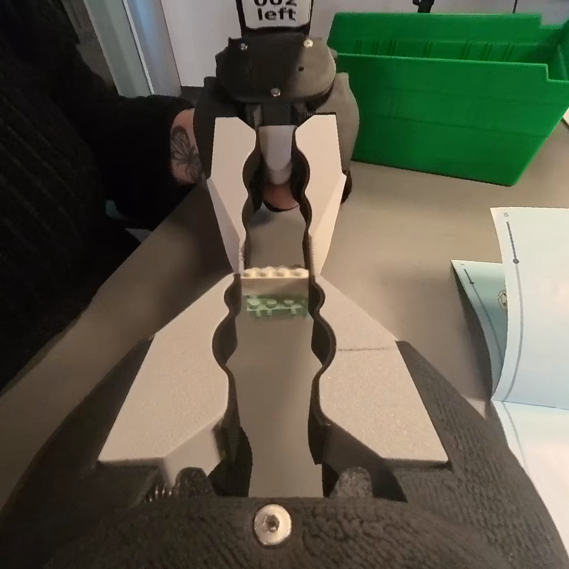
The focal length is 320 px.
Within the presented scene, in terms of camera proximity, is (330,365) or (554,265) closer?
(330,365)

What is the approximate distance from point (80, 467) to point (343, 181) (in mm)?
170

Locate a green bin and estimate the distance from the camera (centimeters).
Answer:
(469, 92), 29.2 centimeters

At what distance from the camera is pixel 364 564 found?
0.142ft

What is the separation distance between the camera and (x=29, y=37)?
239 millimetres

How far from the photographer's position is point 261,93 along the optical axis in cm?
19.4

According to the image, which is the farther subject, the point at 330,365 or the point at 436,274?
the point at 436,274

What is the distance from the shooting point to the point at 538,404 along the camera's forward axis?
0.174 m

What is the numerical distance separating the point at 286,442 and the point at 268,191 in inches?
6.97

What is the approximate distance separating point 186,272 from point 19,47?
0.195m

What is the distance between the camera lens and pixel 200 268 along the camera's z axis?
266 mm

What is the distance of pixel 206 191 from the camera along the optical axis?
0.356 m

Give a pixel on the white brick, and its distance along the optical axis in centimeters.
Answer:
(274, 278), 14.8 centimeters

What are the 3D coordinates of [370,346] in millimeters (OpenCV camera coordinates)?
(25, 18, 92)

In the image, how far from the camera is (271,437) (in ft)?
0.555

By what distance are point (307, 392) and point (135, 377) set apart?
4.97 inches

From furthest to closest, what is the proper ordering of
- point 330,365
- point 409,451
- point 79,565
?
point 330,365
point 409,451
point 79,565

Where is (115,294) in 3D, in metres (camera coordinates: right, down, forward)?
(-0.135, 0.009, 0.248)

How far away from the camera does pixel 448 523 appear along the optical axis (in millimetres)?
52
